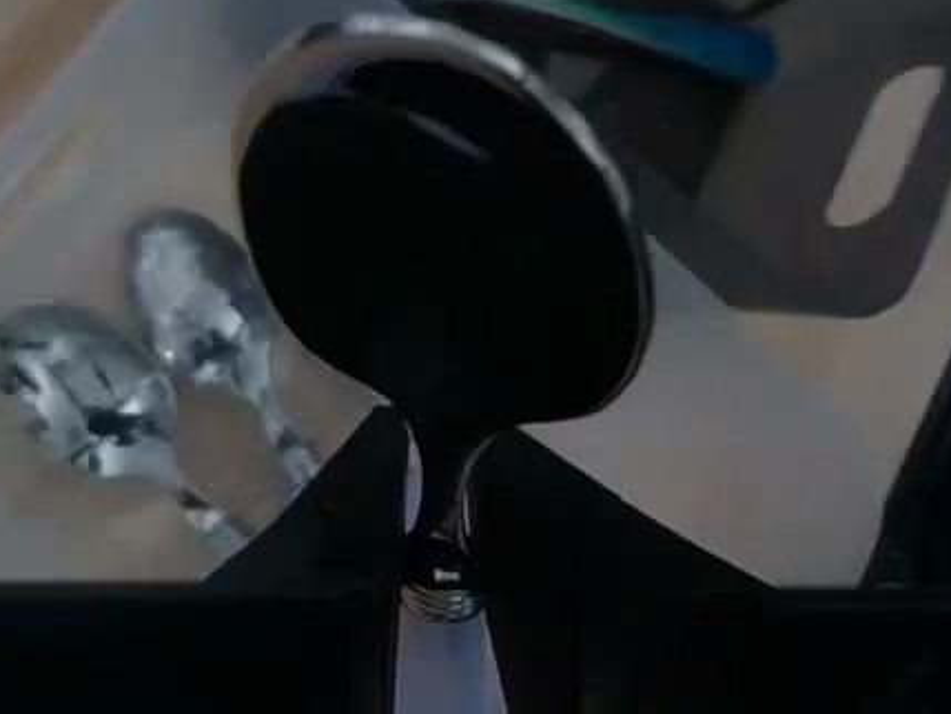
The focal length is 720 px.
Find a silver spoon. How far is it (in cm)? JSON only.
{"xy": [94, 391], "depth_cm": 17.5}
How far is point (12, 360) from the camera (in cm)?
16.9
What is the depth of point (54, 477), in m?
0.182
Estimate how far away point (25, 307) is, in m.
0.179
